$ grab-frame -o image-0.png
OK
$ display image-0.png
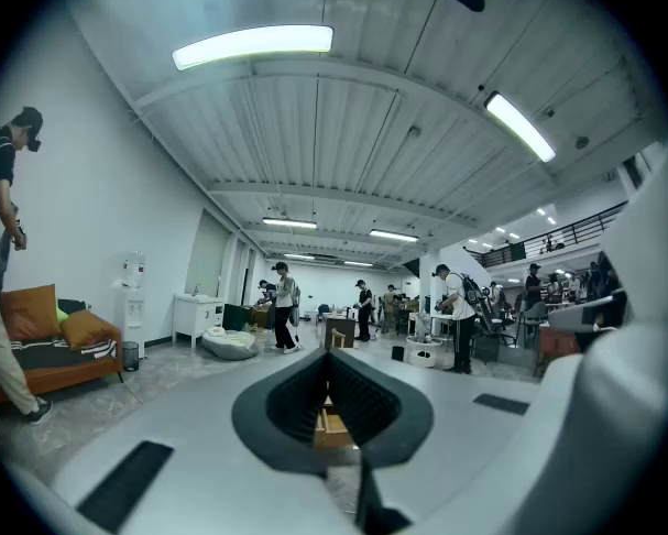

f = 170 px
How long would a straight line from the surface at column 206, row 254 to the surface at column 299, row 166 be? It comes to 9.3 feet.
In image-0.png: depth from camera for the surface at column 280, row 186 Approximately 8.3 feet.
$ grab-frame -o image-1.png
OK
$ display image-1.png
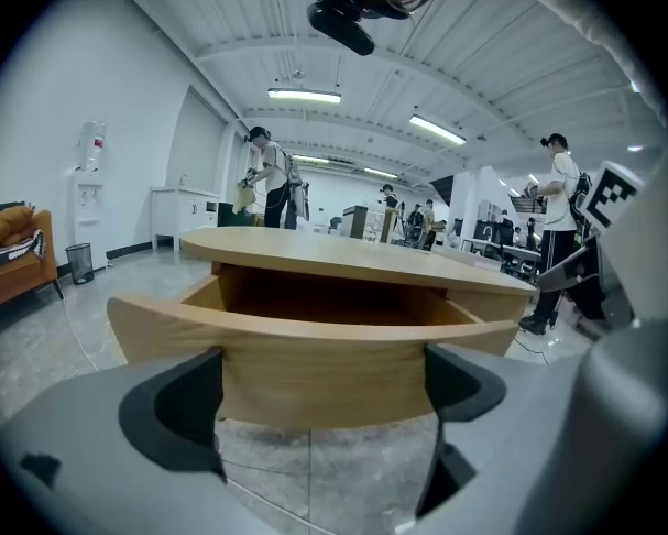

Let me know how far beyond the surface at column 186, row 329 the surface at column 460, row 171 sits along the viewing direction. Looks like 11.6 feet.
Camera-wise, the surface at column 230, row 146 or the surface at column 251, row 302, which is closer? The surface at column 251, row 302 is closer to the camera.
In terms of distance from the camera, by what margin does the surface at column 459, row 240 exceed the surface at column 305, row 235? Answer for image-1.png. 9.8 feet.
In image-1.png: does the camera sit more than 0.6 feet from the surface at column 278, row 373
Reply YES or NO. NO.
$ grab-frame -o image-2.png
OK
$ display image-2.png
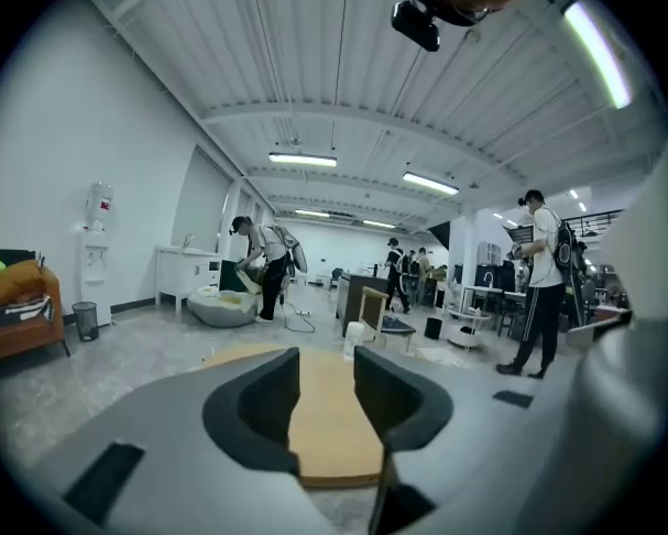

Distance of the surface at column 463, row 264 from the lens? That's 11.7 feet.
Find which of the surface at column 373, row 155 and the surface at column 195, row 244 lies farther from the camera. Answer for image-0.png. The surface at column 195, row 244, by depth.
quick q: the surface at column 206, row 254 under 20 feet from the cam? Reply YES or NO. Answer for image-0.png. YES.
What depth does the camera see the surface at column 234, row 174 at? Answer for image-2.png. The camera is 10.2 feet from the surface at column 234, row 174.
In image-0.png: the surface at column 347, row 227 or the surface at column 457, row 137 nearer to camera The surface at column 457, row 137, I think.
